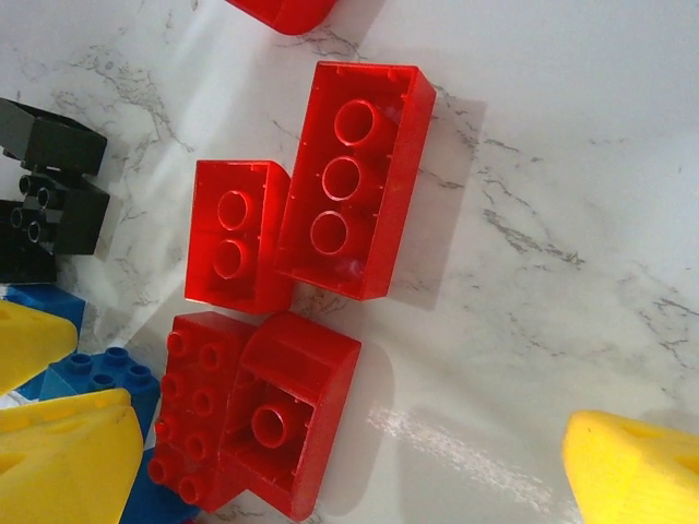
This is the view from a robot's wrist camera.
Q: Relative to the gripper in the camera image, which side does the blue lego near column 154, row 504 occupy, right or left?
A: left
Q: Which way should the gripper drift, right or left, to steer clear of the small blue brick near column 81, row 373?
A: right
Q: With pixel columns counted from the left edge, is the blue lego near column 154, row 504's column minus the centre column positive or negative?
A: negative
